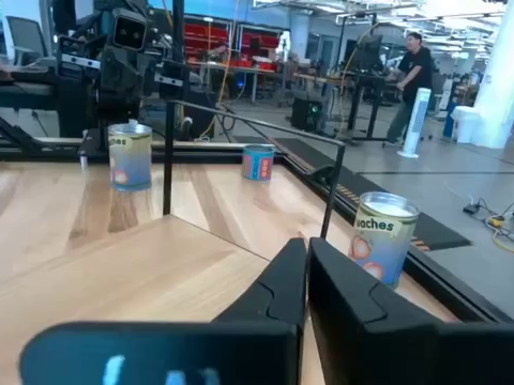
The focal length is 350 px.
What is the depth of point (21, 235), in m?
0.41
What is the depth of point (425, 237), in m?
2.82
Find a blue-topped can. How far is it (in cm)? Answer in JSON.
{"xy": [259, 154], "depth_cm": 72.2}
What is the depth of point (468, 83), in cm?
503.6
